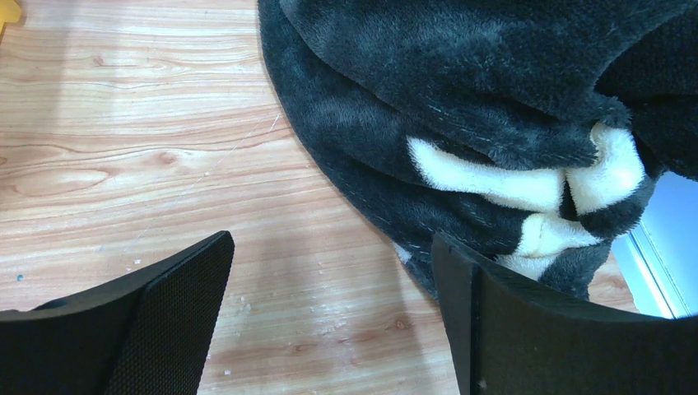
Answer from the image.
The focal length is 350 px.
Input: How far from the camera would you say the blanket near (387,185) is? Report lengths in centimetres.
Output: ~18.8 cm
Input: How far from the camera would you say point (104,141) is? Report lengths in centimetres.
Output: ~20.0 cm
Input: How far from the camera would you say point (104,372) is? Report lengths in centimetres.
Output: ~7.1 cm
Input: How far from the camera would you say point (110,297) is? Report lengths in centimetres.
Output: ~7.9 cm
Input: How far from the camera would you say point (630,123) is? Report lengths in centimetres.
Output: ~14.3 cm
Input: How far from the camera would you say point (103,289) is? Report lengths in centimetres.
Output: ~8.7 cm
